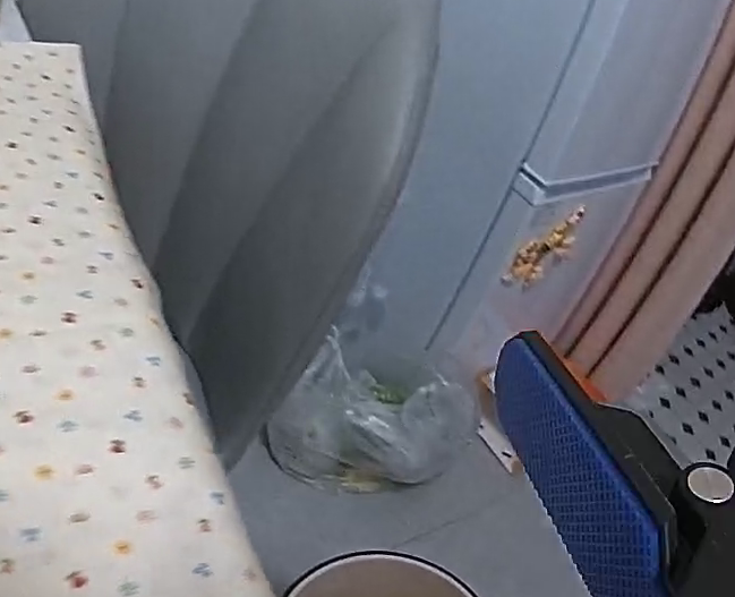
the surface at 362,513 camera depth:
48.2 inches.
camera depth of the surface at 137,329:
14.7 inches.
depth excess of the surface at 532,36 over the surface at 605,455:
36.6 inches.
